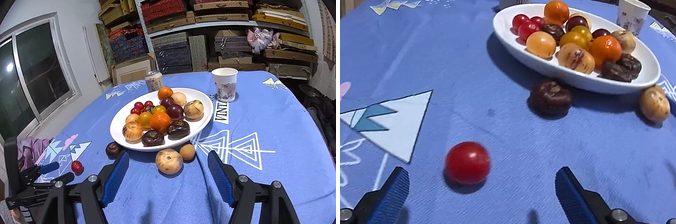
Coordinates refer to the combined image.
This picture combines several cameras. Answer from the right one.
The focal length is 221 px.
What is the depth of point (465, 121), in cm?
20.4
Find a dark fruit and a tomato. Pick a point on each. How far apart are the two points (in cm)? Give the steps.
Dark fruit: pixel (551, 98), depth: about 20.0 cm
Tomato: pixel (466, 162), depth: about 14.3 cm
Difference across the image: about 8.8 cm
Depth difference = 20.0 - 14.3 = 5.7 cm
Total distance = sqrt(difference across the image^2 + depth difference^2) = sqrt(8.8^2 + 5.7^2) = 10.5 cm
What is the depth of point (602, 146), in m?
0.181
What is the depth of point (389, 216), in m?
0.086
